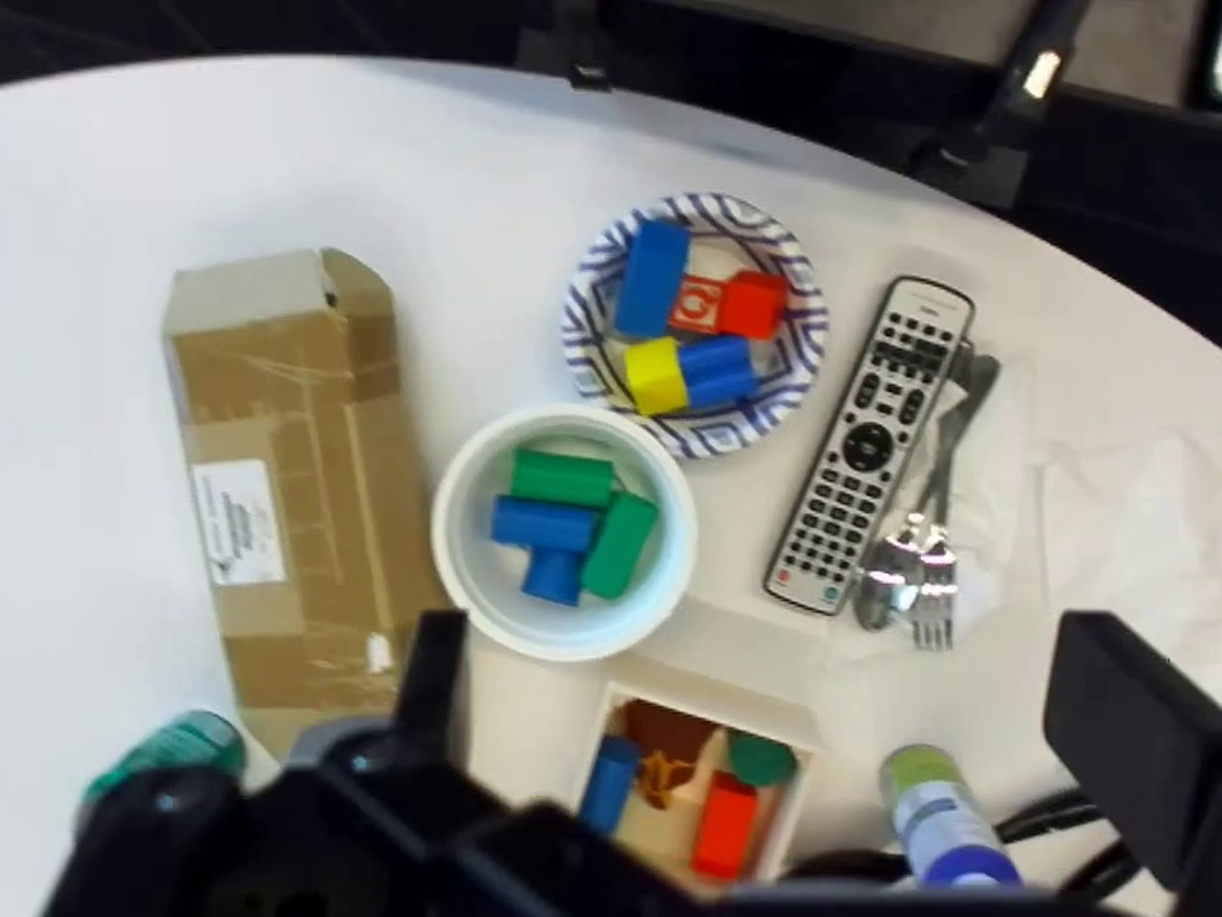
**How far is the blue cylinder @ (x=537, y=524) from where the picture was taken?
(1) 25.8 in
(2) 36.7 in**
(1) 25.8 in

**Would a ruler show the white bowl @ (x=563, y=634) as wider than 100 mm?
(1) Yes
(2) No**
(1) Yes

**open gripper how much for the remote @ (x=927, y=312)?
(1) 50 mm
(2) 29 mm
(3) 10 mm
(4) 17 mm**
(1) 50 mm

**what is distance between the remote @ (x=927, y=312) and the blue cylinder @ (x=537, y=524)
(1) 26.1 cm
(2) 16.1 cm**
(1) 26.1 cm

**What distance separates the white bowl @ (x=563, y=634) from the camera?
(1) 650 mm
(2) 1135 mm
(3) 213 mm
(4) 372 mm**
(1) 650 mm

